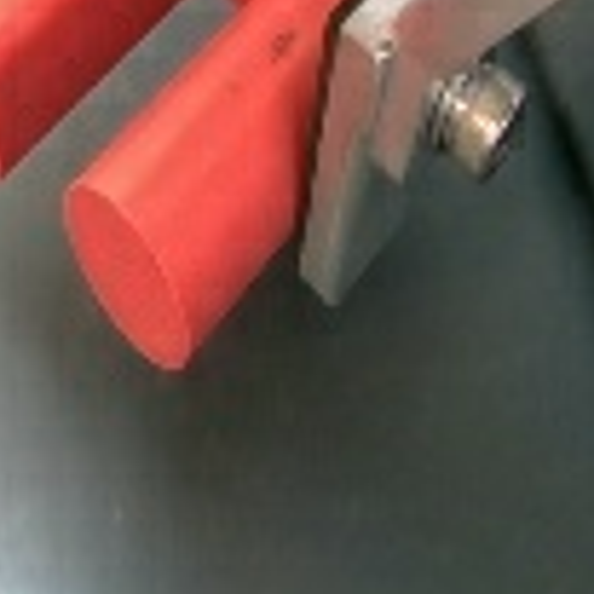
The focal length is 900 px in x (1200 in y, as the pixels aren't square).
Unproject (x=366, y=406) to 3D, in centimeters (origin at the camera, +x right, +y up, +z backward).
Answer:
(1.2, -1.5, -17.1)

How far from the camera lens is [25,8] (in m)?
0.131

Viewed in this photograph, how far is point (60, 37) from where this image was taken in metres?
0.139

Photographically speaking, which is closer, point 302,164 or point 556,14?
point 302,164

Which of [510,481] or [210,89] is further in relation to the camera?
[510,481]

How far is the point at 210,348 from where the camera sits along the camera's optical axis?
17.2 cm

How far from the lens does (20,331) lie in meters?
0.168

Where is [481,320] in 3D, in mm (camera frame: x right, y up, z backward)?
(34, -3, -181)

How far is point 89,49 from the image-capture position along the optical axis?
14.6 cm

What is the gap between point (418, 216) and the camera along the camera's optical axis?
19.0 centimetres

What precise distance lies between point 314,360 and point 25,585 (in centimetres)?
6.1

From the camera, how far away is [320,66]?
0.428 ft

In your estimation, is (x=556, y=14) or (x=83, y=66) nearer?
(x=83, y=66)

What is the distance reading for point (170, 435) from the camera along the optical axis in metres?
0.163

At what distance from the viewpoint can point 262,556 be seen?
0.157m

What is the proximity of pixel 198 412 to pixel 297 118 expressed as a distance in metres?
0.053

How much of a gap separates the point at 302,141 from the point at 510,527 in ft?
0.219

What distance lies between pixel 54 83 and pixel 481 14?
71 millimetres

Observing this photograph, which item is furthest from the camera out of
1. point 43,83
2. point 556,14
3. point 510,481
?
point 556,14

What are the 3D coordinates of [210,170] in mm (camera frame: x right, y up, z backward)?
(-12, 13, -122)

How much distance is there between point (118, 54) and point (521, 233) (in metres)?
0.087

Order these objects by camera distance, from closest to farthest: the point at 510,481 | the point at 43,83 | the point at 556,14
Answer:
the point at 43,83, the point at 510,481, the point at 556,14

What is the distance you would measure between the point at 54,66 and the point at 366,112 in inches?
2.12
